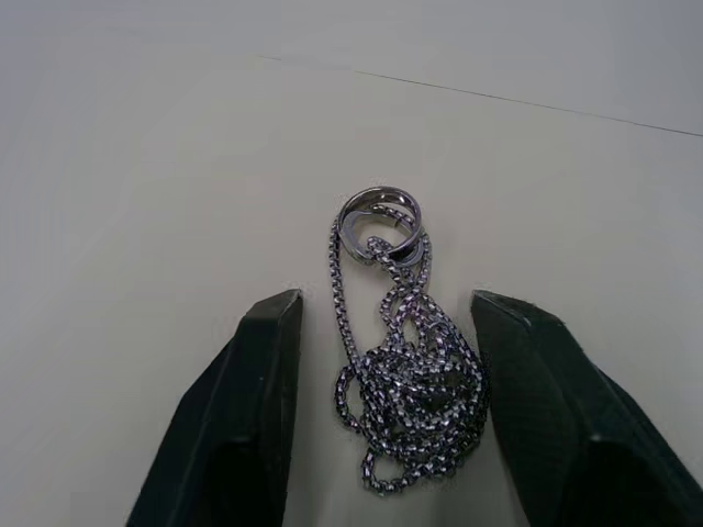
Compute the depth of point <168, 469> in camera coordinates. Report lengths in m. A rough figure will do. I'd say 0.06 m.
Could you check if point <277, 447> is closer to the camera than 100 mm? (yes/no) yes
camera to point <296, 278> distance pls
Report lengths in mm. 113 mm from the camera.
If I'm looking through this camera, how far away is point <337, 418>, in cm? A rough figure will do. It's 9 cm away.
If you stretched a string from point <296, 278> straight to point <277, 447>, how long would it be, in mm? Roughly 53 mm.
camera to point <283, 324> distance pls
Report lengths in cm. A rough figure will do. About 8 cm from the camera.
